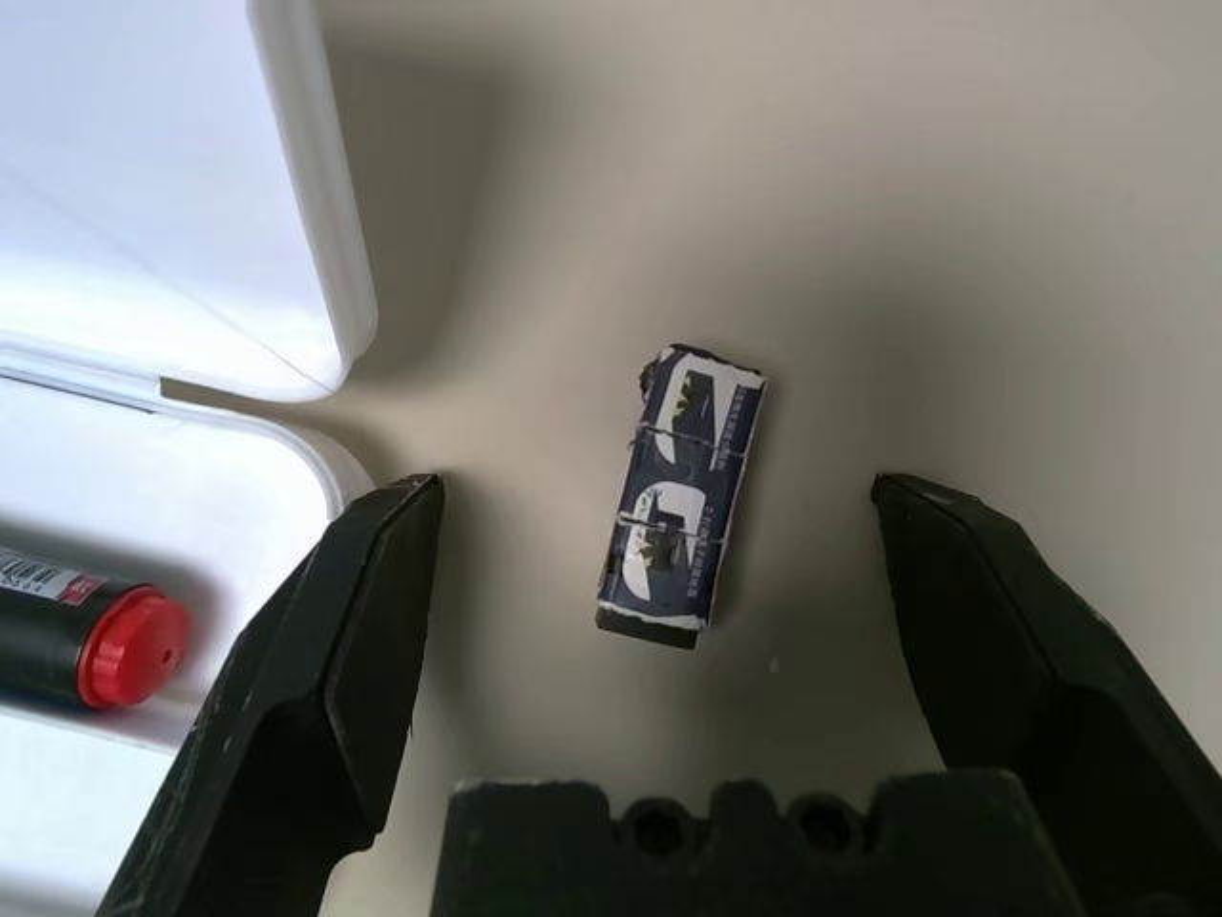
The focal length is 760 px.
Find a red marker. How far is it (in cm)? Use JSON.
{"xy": [86, 639], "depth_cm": 10.5}
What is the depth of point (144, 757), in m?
0.116
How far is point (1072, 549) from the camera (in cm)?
11.8
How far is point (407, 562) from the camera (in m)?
0.105
